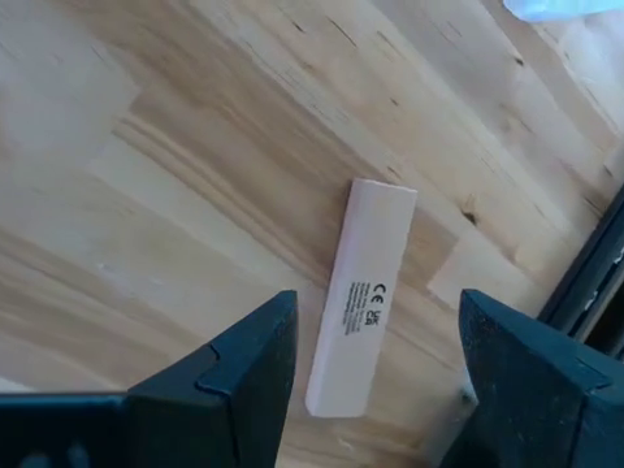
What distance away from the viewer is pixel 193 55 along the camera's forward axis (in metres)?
0.18

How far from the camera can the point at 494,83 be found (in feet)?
0.74

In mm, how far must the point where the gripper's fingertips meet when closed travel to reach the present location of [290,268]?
104

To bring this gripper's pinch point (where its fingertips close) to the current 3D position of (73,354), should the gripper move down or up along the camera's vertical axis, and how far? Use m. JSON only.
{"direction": "down", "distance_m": 0.032}

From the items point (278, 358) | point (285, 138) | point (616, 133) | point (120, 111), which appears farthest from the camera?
point (616, 133)

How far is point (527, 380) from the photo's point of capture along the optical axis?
72 mm

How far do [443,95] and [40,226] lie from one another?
7.63 inches

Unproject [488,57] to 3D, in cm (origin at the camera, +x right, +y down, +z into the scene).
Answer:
(9.6, -9.6, 22.1)

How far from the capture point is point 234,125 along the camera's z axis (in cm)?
18.7

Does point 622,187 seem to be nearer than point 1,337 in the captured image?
No

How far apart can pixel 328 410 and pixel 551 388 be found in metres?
0.17

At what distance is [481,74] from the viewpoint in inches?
8.74

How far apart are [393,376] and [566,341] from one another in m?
0.18

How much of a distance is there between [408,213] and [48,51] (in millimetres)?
163

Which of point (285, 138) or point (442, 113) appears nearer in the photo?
point (285, 138)

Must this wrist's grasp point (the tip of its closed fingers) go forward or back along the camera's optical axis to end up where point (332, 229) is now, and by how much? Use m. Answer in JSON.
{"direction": "forward", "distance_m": 0.103}

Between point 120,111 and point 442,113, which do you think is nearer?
point 120,111

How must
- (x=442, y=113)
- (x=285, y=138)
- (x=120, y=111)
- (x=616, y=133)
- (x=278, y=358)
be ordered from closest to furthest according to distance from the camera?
(x=278, y=358), (x=120, y=111), (x=285, y=138), (x=442, y=113), (x=616, y=133)

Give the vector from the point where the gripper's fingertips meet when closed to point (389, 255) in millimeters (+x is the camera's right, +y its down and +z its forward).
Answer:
(20, -8, 101)

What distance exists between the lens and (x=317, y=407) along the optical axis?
0.707 ft

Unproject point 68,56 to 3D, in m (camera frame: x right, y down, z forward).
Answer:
(-0.091, -0.066, 0.164)

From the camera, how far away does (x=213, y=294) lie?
7.80 inches

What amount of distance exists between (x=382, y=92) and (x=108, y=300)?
0.515 feet

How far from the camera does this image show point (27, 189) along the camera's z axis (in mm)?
168

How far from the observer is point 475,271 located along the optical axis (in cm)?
24.5

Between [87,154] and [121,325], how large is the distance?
73 millimetres

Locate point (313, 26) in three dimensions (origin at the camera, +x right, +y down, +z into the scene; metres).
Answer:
(0.001, -0.093, 0.190)
